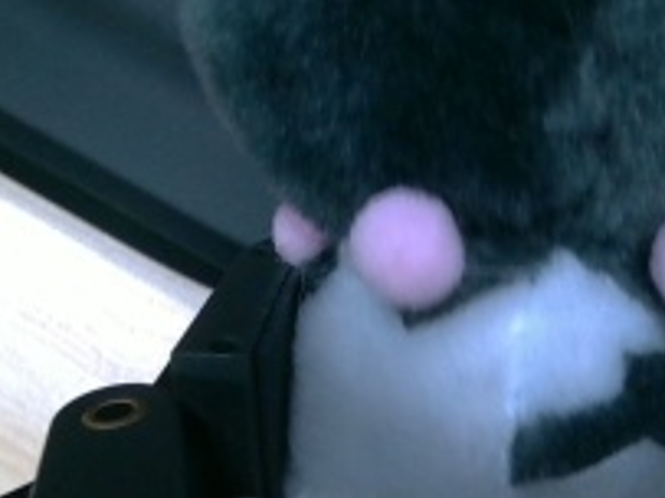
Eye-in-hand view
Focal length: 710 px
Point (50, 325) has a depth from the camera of 22.8 centimeters.
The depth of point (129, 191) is 22.3 centimeters.
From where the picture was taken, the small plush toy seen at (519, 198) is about 6.8 centimeters away.
